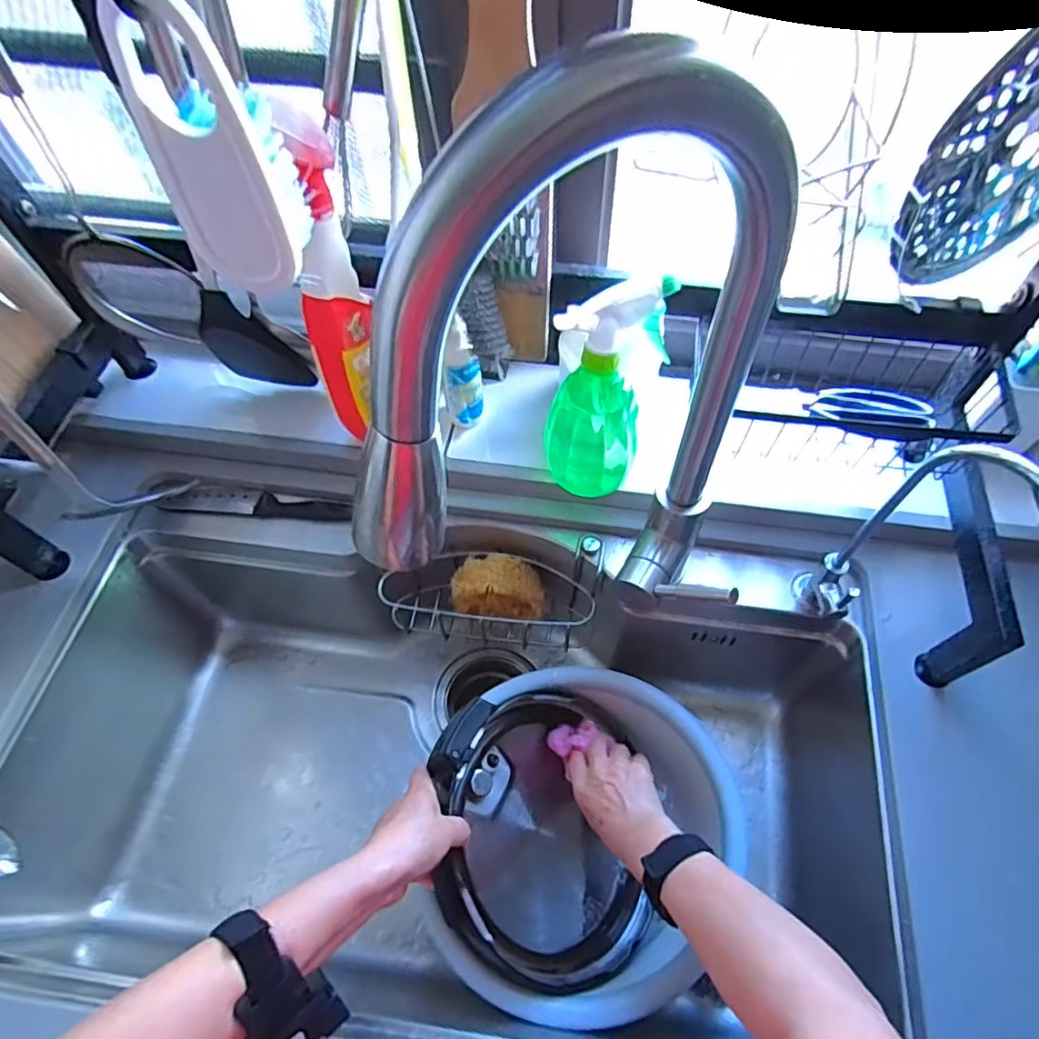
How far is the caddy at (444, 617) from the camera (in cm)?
64.5
